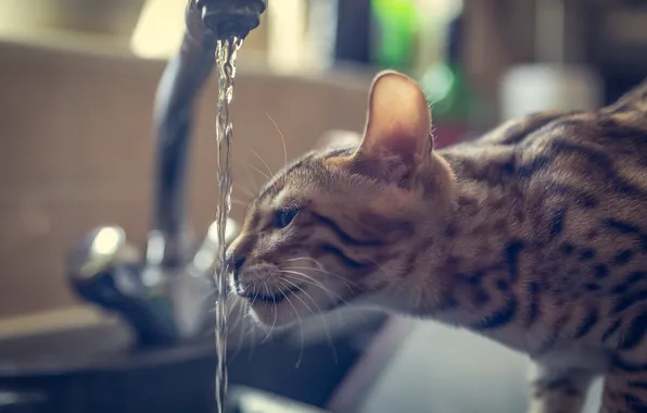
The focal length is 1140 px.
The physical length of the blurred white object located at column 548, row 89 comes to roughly 0.4 feet.
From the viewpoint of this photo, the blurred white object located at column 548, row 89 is 4.1 feet away.
